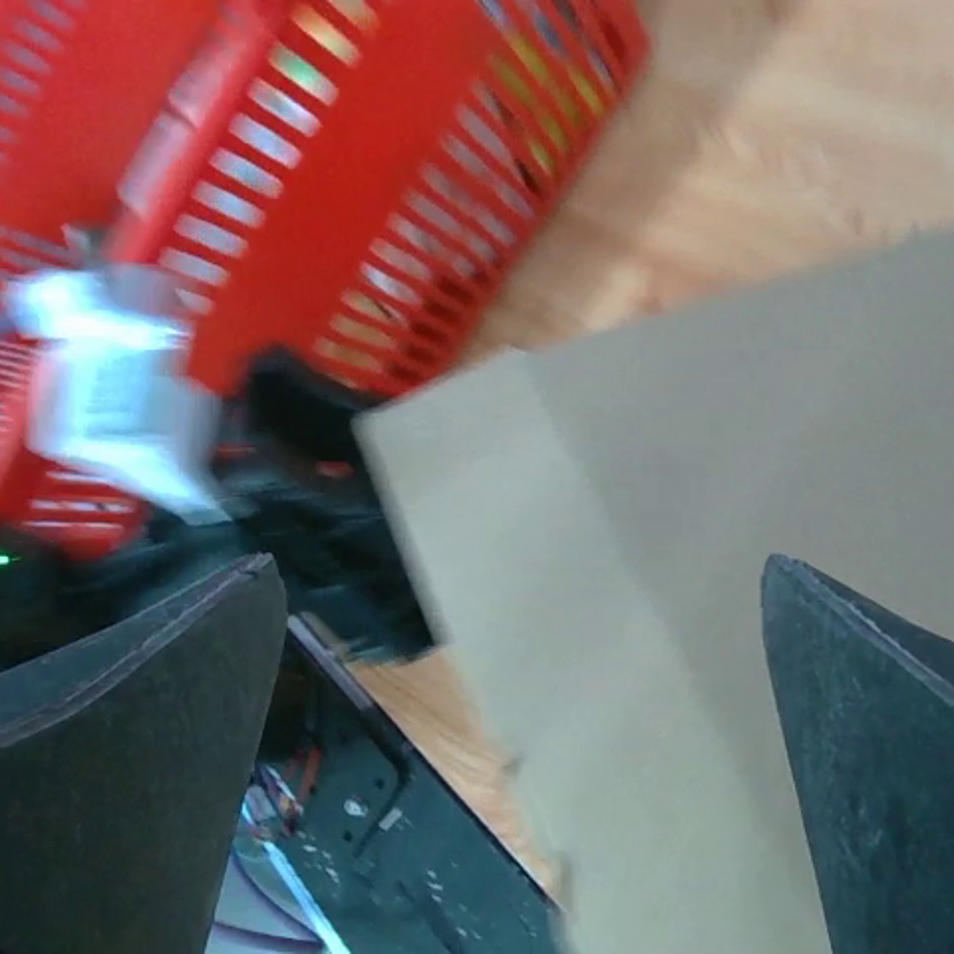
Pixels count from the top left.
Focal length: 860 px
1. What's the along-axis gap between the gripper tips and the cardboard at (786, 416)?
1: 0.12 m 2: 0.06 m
1
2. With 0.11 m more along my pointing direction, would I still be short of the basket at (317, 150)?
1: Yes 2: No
1
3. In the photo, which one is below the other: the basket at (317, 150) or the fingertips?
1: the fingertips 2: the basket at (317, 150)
1
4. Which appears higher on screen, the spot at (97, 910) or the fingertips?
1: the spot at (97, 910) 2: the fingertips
2
